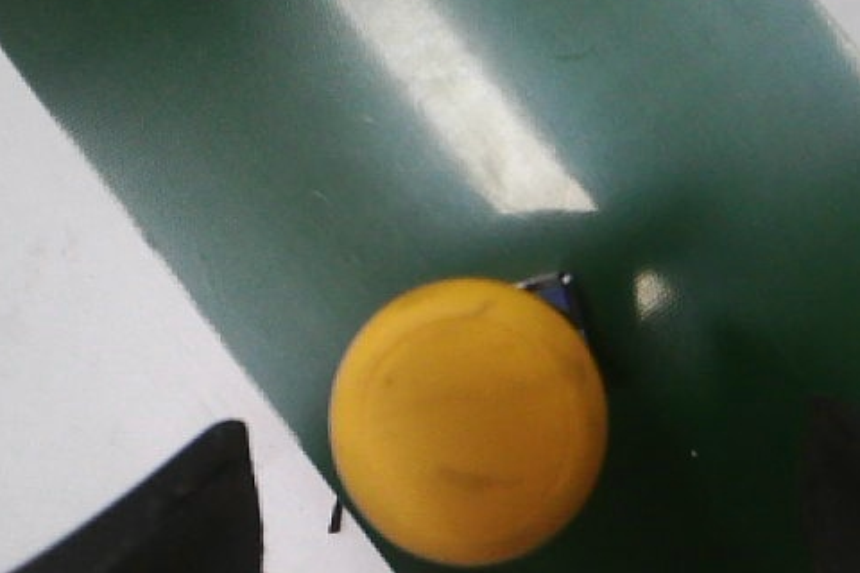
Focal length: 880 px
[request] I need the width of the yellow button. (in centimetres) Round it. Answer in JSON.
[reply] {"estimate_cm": 4}
